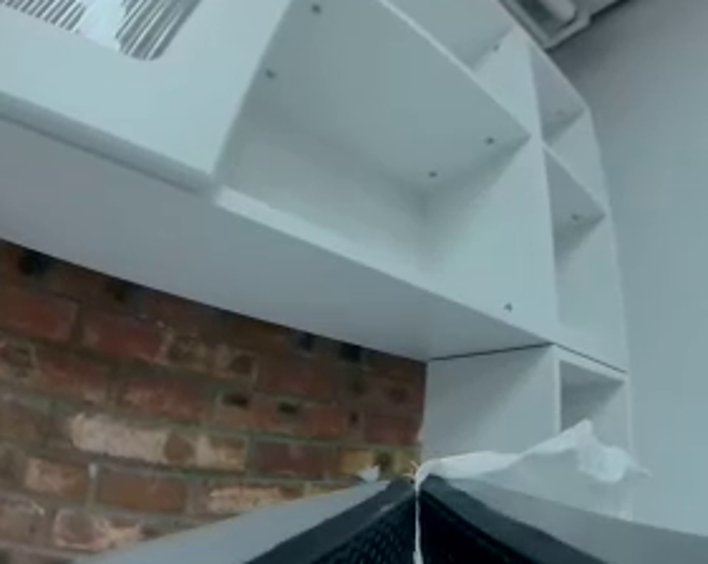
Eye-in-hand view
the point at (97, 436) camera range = 38.4 cm
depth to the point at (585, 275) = 65.0 cm
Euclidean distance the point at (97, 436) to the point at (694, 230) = 119.9 cm
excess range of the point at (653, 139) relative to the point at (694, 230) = 14.7 cm
